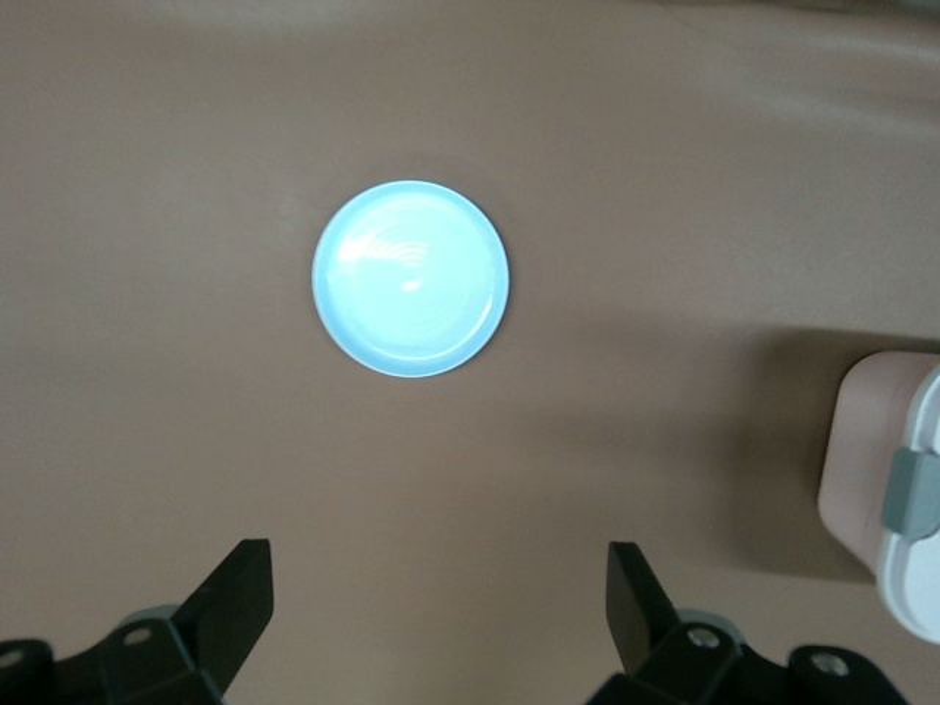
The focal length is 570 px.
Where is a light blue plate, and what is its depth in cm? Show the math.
Position in the image: (409, 260)
Edges: (341, 209), (479, 347)
Size in pixels = sqrt((479 - 341)^2 + (347 - 209)^2) = 195 px
True size ≈ 18.5 cm
Depth = focal length * true size / size in pixels = 570 * 18.5 / 195 = 54.1 cm
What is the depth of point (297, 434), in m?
0.581
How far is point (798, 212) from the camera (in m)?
0.539
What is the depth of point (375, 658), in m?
0.613
